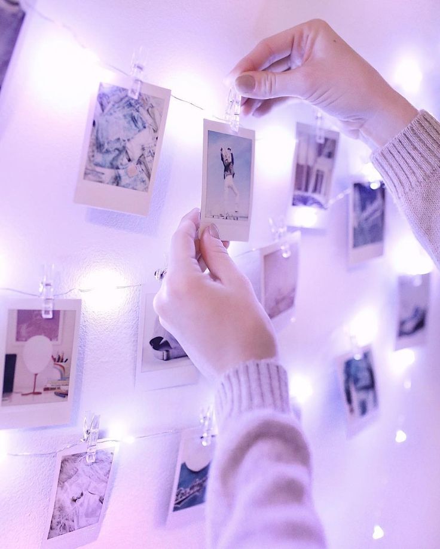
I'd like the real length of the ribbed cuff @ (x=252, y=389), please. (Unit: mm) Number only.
80
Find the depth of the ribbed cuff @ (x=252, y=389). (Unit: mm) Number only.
661
